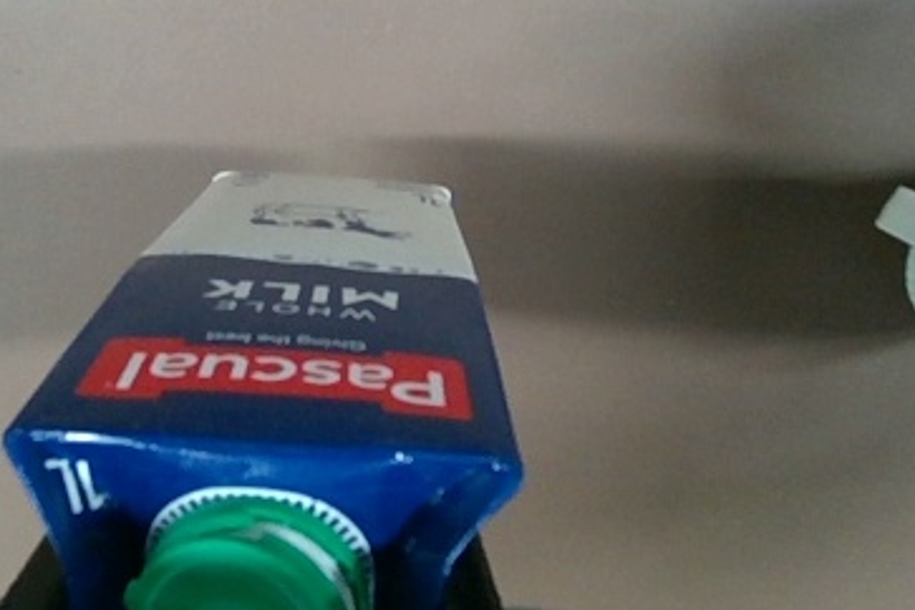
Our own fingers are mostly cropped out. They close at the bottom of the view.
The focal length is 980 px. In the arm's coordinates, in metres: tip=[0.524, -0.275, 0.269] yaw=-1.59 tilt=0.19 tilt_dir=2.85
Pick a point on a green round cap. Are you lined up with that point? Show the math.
Green round cap: at (250, 598)
Going straight down, the gripper lands at: (266, 589)
Error right in the picture ≈ 0.003 m
Error up in the picture ≈ 0.026 m
Picture right, in the arm's axes = (cos(yaw), sin(yaw)) = (cos(-1.59), sin(-1.59)) = (-0.019, -1.000)
Picture up, in the arm's axes = (-sin(yaw), cos(yaw)) = (1.000, -0.019)
Move = error right × picture right + error up × picture up = 0.003 × (-0.019, -1.000) + 0.026 × (1.000, -0.019) = (0.026, -0.003) m
New position = tip + move = (0.524, -0.275) + (0.026, -0.003) = (0.550, -0.278) m
Length of the move = √(0.026² + (-0.003)²) = 0.026 m
Lined up (within 0.02 m)? 0.026 ≥ 0.02, so no
